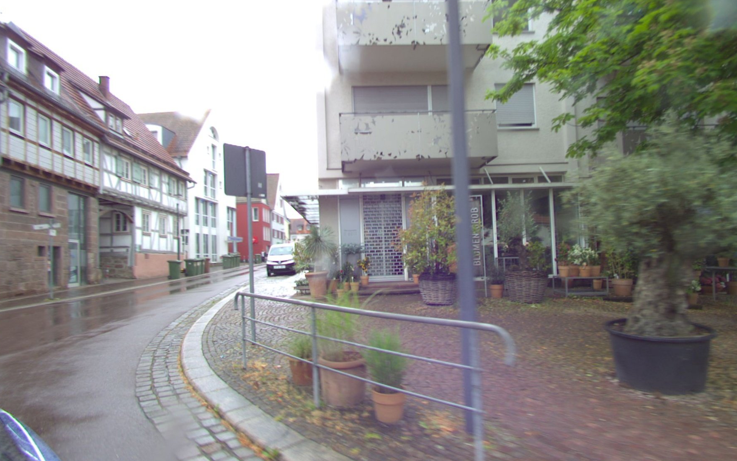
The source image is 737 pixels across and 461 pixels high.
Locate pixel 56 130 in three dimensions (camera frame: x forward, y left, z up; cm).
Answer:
(1735, 1299, 404)

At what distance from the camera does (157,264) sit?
26.7m

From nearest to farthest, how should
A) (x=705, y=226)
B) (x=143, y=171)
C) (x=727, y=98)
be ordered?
(x=705, y=226) → (x=727, y=98) → (x=143, y=171)

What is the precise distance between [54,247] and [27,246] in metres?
1.90

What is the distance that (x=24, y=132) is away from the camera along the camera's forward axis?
1532cm

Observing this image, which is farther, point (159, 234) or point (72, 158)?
point (159, 234)

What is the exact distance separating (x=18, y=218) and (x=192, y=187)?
22107mm

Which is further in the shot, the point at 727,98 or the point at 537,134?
the point at 537,134

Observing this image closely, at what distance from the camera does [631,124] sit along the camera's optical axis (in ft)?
40.5

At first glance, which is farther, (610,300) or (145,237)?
(145,237)

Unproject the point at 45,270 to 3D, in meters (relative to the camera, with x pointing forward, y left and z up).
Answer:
(16.58, 12.95, -1.55)

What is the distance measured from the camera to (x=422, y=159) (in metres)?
11.1

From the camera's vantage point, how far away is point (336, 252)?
11.2 metres

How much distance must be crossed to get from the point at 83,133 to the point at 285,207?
55.4 metres

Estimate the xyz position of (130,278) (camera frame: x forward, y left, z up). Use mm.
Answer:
(22317, 12829, -2498)

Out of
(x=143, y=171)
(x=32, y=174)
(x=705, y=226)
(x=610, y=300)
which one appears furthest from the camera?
(x=143, y=171)

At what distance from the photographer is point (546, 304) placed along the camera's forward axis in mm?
7484

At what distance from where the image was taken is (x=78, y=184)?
1912 cm

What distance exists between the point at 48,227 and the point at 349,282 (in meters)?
11.1

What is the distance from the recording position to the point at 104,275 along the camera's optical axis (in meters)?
22.8

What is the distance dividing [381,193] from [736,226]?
8.57 m

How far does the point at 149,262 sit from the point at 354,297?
20337mm

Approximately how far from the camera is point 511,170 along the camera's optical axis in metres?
12.0
